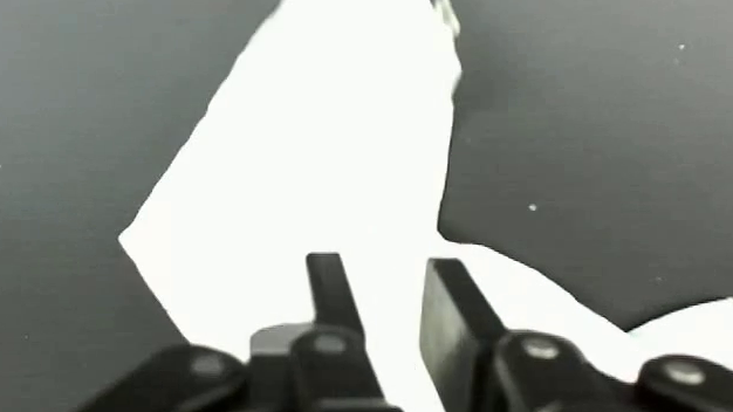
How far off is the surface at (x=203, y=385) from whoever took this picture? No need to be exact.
112 mm.
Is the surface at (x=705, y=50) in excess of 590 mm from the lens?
No.
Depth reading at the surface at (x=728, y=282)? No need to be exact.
349 mm.
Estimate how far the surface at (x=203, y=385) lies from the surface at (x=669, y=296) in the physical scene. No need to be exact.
275 mm.
